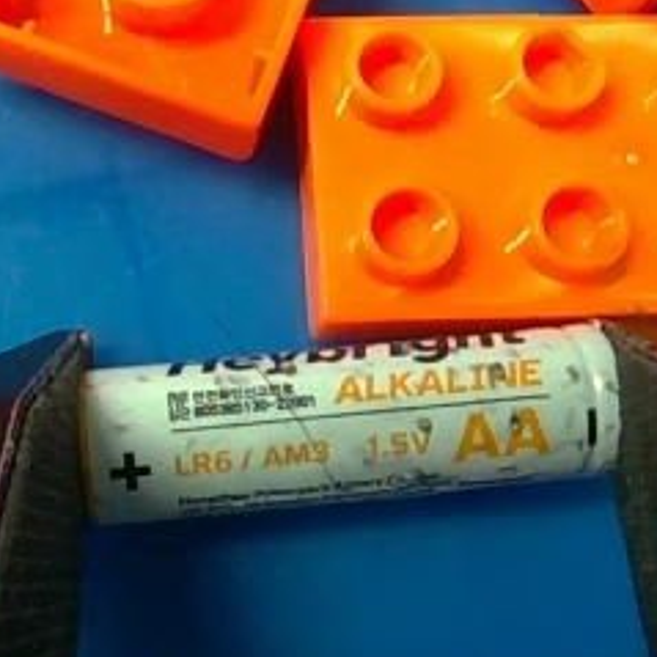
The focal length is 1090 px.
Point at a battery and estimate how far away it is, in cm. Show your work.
Pixel: (347, 421)
Endpoints: (344, 348), (359, 499)
Span in pixels = sqrt((359 - 344)**2 + (499 - 348)**2) = 152 px
Physical span ~ 1.4 cm
Depth = focal length * physical span / span in pixels = 1090 * 1.4 / 152 = 10.0 cm
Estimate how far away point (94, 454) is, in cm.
9.6
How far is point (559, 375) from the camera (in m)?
0.10
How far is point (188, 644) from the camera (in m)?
0.10
